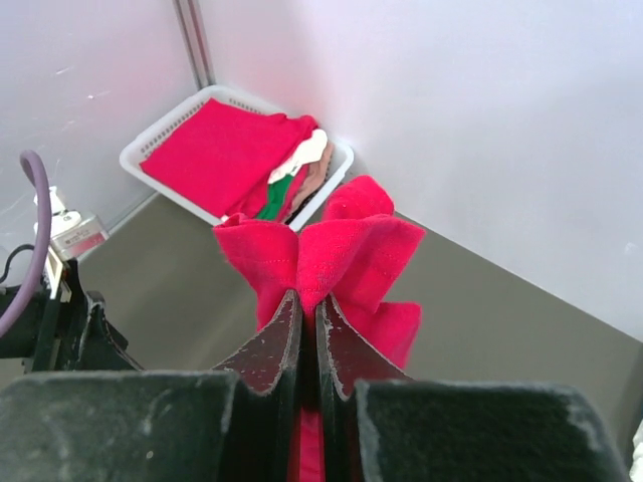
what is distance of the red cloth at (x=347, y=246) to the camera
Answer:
Roughly 13.9 centimetres from the viewpoint.
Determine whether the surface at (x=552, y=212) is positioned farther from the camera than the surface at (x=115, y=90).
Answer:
No
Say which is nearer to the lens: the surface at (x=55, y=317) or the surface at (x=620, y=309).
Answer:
Closer: the surface at (x=55, y=317)
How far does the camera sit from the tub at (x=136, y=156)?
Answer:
It's about 69.2 centimetres away.
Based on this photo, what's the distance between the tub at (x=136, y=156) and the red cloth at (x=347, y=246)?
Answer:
Just about 66.7 centimetres.
